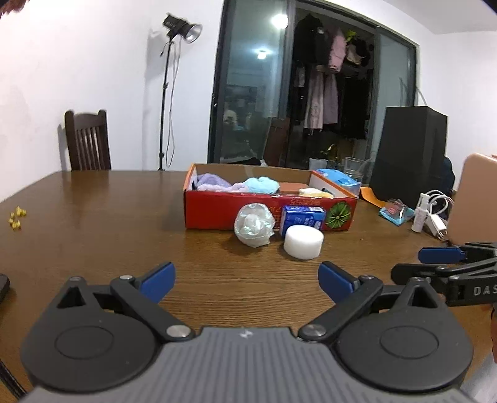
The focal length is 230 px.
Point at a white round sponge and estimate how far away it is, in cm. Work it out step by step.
Location: (303, 244)
Endpoints: (284, 238), (321, 246)
Apparent span = √((321 − 284)² + (246 − 238)²) = 38 px
True span ≈ 5.8 cm
Depth = focal length × true span ÷ apparent span = 230 × 5.8 ÷ 38 = 35.1 cm
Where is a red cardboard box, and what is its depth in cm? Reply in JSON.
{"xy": [207, 210], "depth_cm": 37.2}
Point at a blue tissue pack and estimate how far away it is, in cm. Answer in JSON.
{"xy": [292, 214], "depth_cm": 36.8}
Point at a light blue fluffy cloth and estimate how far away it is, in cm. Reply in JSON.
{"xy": [257, 185], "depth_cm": 51.9}
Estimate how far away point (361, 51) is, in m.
2.262
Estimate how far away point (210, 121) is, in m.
1.847
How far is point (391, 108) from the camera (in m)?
0.625
